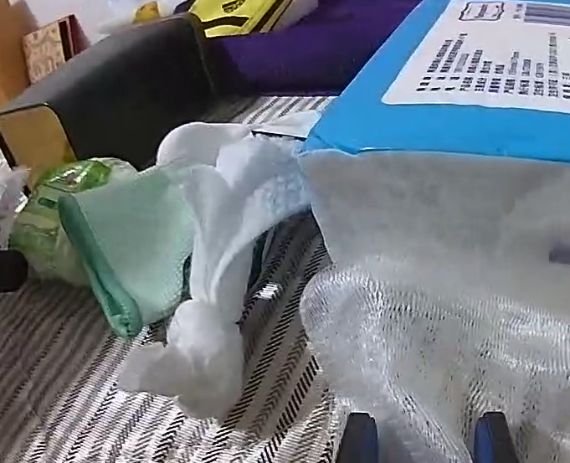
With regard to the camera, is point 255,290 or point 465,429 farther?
point 255,290

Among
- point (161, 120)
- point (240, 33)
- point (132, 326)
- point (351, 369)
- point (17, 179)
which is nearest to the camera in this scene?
point (351, 369)

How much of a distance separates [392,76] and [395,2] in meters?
0.32

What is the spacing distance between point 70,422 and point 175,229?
0.08m

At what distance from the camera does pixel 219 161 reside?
0.16 m

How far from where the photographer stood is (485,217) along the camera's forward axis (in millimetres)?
114

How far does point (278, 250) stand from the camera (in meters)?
0.19

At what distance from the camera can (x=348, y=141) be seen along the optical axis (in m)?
0.12

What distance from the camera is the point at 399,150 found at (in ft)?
0.37

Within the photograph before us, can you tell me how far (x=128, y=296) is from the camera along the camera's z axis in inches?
6.55

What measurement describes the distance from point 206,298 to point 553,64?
0.12m

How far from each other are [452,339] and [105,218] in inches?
5.23

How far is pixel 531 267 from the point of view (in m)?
0.12

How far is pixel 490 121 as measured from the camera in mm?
112

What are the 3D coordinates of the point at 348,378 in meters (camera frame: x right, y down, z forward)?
(0.016, 0.038, 0.130)

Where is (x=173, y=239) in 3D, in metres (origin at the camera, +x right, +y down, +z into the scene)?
(-0.041, 0.002, 0.184)

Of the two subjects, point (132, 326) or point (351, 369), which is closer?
point (351, 369)
